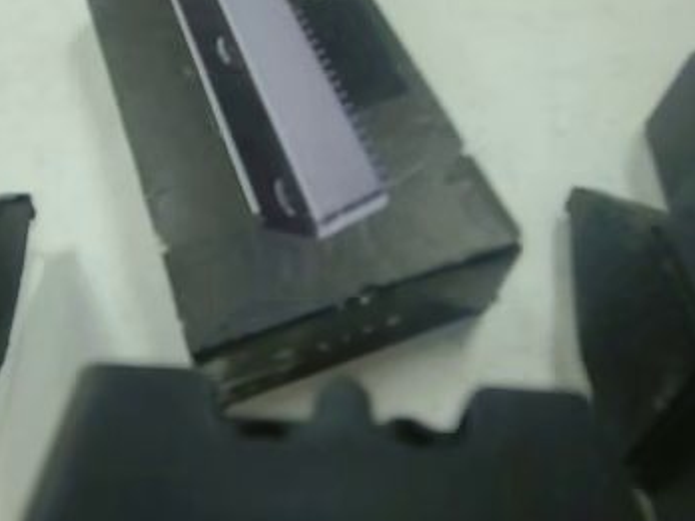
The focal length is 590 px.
Question: what depth is the lid @ (294, 136) at
Answer: 101 millimetres.

Question: Which is closer: pixel (52, 38), pixel (364, 200)?
Answer: Pixel (364, 200).

Question: Pixel (2, 316) vs pixel (2, 166): is the first one nearer the camera? (yes/no)
Answer: Yes.

Question: What's the camera depth reading for pixel (496, 106)?
Answer: 135 millimetres.

Question: I need the actual distance from pixel (364, 200) to the lid @ (294, 136), not the on-screen one.
Answer: 17 millimetres.

Question: distance from camera to pixel (60, 230)?
Answer: 119 millimetres.

Question: Distance of pixel (2, 166) relative to pixel (52, 38)?
Answer: 40 millimetres.

Question: Is the gap between the camera and pixel (554, 144) smaller than 240 millimetres? (yes/no)
Answer: Yes.

